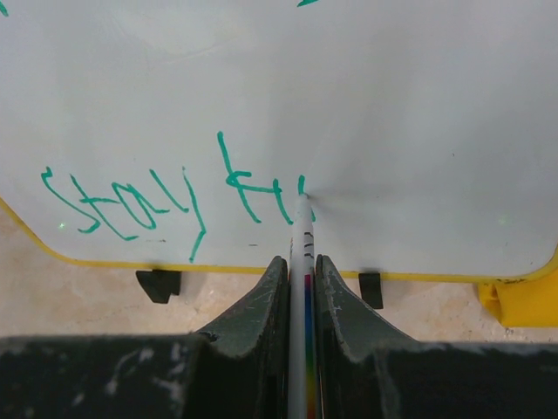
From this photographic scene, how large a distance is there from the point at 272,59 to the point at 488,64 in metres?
0.086

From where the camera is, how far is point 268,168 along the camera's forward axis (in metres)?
0.201

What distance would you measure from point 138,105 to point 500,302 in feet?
0.757

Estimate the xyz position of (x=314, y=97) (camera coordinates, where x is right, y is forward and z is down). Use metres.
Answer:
(0.016, 0.166, -0.050)

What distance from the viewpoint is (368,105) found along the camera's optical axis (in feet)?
0.531

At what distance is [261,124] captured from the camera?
0.183 meters

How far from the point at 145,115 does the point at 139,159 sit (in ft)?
0.104

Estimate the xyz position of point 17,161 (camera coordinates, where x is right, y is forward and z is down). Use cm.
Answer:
(-16.1, 24.7, -2.9)

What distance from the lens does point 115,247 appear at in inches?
11.26

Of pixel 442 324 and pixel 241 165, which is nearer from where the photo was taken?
pixel 241 165

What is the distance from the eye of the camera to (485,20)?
0.128 m

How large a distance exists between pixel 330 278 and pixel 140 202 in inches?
6.76

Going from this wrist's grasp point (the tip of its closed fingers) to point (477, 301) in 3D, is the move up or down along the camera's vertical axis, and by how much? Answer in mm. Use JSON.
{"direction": "down", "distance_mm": 40}

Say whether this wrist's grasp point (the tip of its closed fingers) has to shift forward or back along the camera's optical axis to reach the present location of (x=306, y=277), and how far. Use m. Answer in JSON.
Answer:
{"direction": "back", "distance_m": 0.027}

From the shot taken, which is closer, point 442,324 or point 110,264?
point 442,324

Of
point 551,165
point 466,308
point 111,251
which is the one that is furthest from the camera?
point 111,251

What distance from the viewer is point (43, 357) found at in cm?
3.4

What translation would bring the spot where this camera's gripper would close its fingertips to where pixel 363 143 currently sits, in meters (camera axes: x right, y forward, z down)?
(0.029, 0.027, -0.053)

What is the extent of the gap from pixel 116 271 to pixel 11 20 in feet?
0.655

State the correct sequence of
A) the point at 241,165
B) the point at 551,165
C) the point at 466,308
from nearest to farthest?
the point at 551,165
the point at 241,165
the point at 466,308

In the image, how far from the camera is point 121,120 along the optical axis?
20.4 centimetres

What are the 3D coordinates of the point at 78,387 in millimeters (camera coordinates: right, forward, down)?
(-16, 33, 15)

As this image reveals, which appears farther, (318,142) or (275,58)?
(318,142)

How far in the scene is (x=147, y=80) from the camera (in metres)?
0.183

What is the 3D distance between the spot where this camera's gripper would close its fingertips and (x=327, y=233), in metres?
0.077

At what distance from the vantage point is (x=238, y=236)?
0.245 meters

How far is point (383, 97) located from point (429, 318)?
159mm
